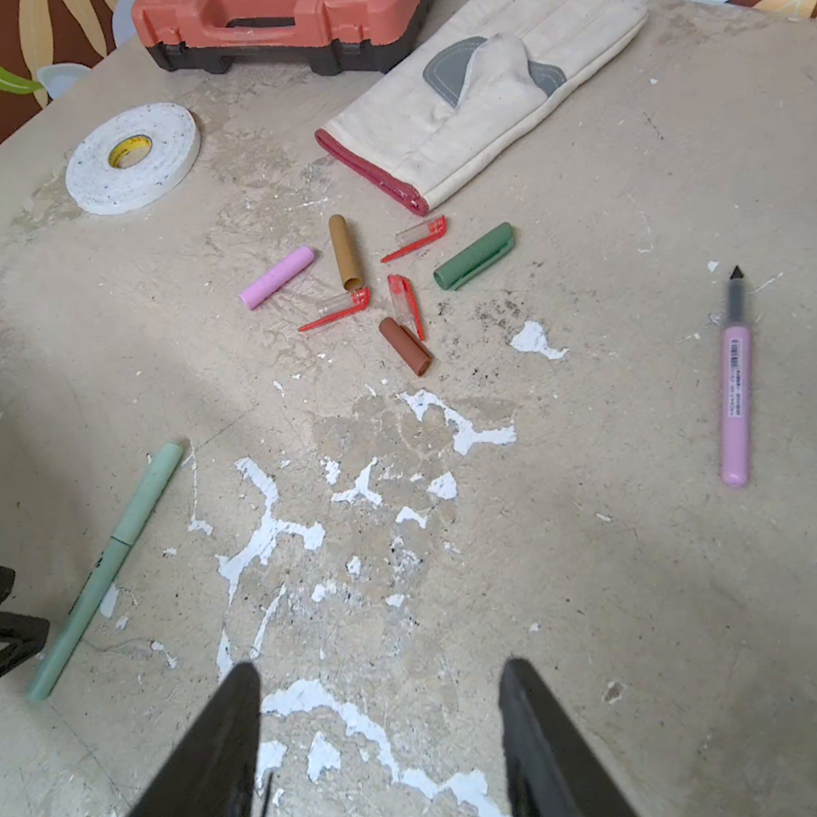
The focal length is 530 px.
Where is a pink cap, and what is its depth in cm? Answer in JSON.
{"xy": [300, 258], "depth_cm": 36.2}
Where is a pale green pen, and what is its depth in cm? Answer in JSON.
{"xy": [164, 464], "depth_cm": 30.9}
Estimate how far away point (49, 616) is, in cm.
29.2
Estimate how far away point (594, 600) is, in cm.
24.0
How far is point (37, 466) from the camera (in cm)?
34.0
